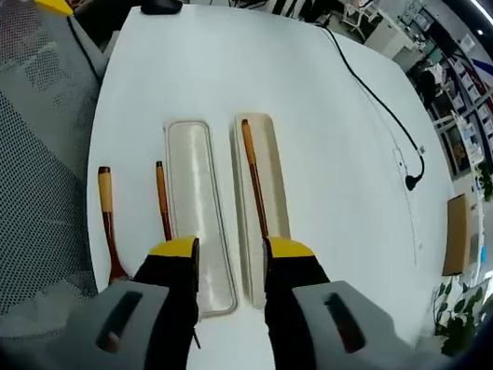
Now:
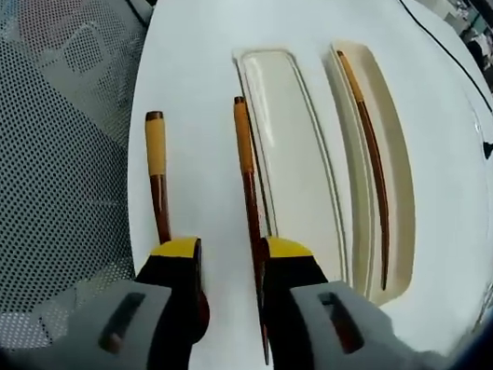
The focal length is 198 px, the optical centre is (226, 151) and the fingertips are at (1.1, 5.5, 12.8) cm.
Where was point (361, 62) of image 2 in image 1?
[262, 128]
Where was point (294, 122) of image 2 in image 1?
[197, 182]
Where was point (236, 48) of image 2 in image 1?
[167, 119]
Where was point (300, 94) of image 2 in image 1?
[206, 161]
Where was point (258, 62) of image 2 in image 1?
[179, 133]
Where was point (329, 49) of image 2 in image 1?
[235, 121]
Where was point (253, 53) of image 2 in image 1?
[177, 124]
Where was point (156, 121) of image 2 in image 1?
[105, 174]
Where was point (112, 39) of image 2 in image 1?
[68, 79]
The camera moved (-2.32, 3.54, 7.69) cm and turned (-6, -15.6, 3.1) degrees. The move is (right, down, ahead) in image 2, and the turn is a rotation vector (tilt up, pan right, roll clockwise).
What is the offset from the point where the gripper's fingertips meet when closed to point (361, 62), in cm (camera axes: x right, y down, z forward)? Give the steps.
Match in image 1: (262, 128)
Lens distortion: too large to triangulate
Depth ~ 15.7 cm
Right of the camera ~ 14.2 cm
Down from the camera ~ -9.3 cm
From the fingertips = (right, down, depth) - fingertips = (14.2, -9.3, 15.7) - (1.1, 5.5, 12.8) = (13.1, -14.8, 2.9) cm
Between the fingers? no
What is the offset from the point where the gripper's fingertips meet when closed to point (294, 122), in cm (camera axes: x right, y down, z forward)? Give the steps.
Match in image 1: (197, 182)
Lens distortion: too large to triangulate
Depth ~ 14.9 cm
Right of the camera ~ 5.4 cm
Down from the camera ~ -2.3 cm
From the fingertips = (right, down, depth) - fingertips = (5.4, -2.3, 14.9) - (1.1, 5.5, 12.8) = (4.3, -7.8, 2.1) cm
Between the fingers? no
